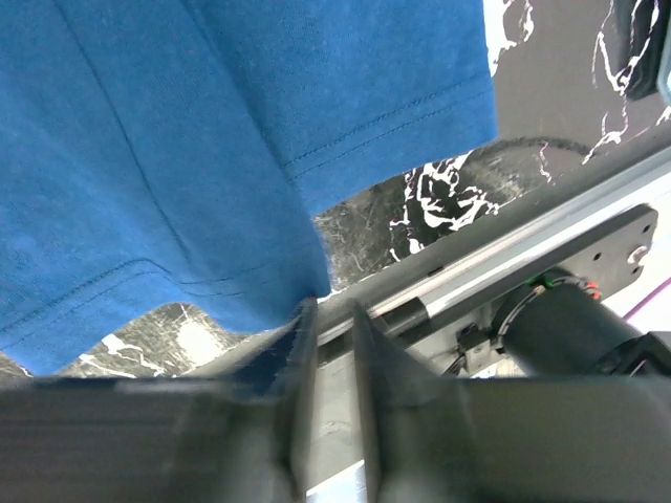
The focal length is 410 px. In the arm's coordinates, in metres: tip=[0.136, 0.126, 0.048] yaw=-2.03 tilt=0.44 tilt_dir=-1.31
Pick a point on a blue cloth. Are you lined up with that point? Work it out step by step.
Blue cloth: pixel (178, 135)
Spot straight below the gripper: (324, 290)
Gap right in the image ≈ -0.040 m
Gap up in the image ≈ 0.061 m
Image right, in the arm's axes = (cos(yaw), sin(yaw)) = (cos(-2.03), sin(-2.03)) = (-0.443, -0.896)
Image up, in the arm's axes = (-sin(yaw), cos(yaw)) = (0.896, -0.443)
Move = gap right · image right + gap up · image up = -0.040 · (-0.443, -0.896) + 0.061 · (0.896, -0.443) = (0.072, 0.009) m
New position = tip + move = (0.136, 0.126) + (0.072, 0.009) = (0.208, 0.135) m
Length of the move = √(0.072² + 0.009²) = 0.073 m
Lined up (within 0.02 m)? 0.073 ≥ 0.02, so no
